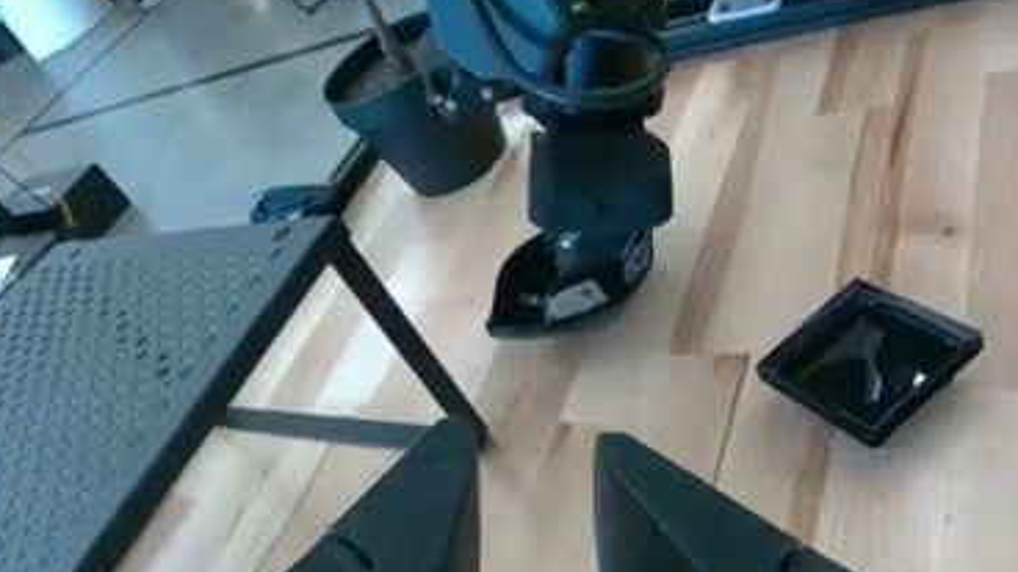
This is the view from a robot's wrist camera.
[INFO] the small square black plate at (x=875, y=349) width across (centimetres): 6
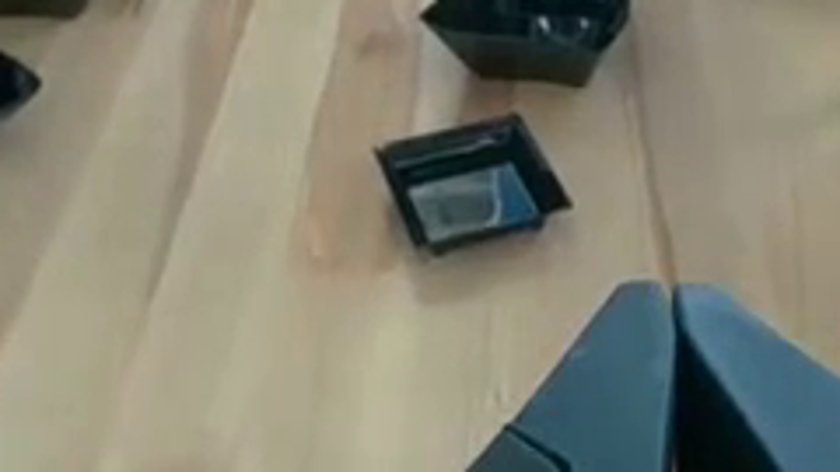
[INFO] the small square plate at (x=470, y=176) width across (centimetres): 6
